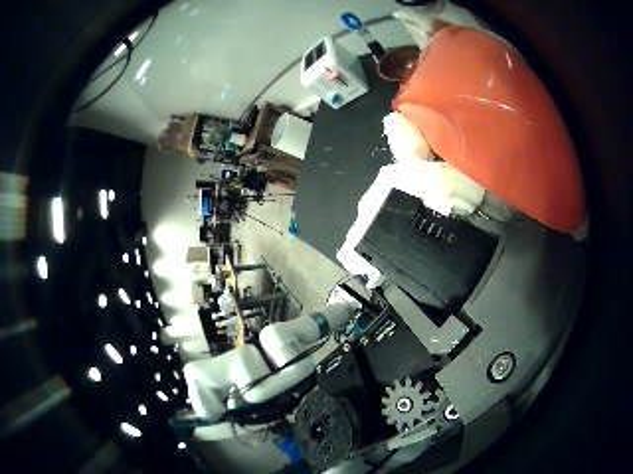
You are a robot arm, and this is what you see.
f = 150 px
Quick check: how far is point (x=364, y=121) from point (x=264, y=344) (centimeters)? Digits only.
72.0
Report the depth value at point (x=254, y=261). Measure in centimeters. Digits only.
324.6
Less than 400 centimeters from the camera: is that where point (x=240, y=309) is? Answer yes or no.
yes
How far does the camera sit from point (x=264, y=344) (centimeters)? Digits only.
32.8
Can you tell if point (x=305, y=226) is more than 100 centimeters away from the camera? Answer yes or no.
no
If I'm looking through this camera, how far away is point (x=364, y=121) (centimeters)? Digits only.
39.4
